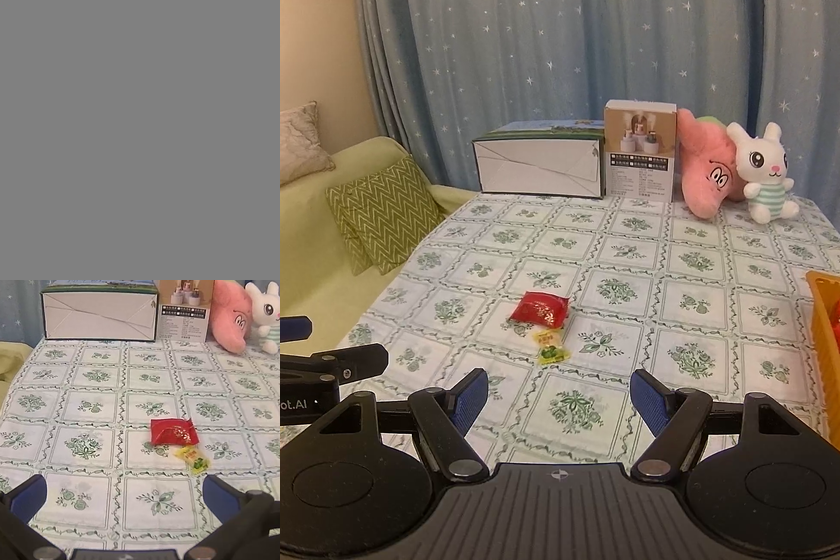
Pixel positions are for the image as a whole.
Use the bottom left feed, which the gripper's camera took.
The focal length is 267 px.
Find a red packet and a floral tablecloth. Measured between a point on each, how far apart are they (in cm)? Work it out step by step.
Red packet: at (173, 431), depth ≈ 35.8 cm
Floral tablecloth: at (93, 373), depth ≈ 50.4 cm
Difference across the image ≈ 16.1 cm
Depth difference = 50.4 - 35.8 = 14.6 cm
Straight-line distance = √(difference across the image² + depth difference²) = √(16.1² + 14.6²) = 21.7 cm
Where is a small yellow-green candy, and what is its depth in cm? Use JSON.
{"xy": [192, 460], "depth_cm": 33.8}
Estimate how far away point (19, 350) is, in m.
1.035
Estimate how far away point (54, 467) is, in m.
0.334
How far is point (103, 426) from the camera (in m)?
0.399
